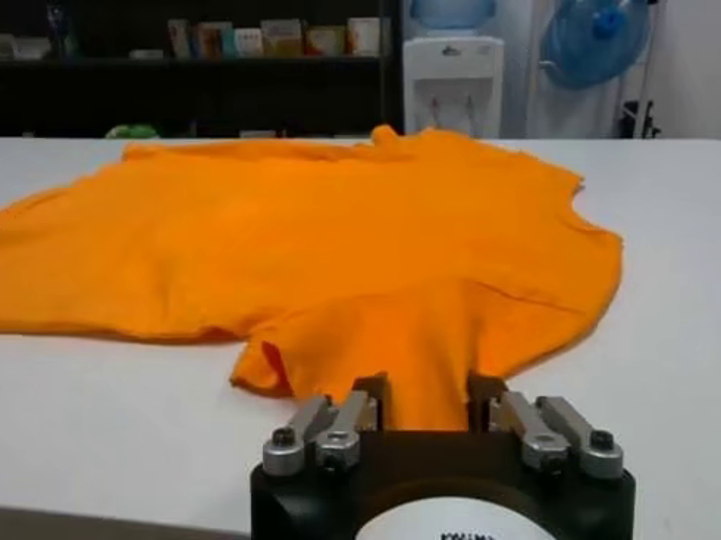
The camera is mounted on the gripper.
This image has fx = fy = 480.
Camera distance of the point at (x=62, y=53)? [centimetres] I'd say 182.8 cm.
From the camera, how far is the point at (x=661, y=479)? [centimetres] It's about 17.3 cm away.
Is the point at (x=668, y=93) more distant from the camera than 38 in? Yes
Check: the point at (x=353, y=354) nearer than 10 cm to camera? No
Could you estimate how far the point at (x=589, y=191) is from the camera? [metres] Roughly 0.456 m.
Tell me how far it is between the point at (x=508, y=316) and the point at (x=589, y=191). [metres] roughly 0.255 m
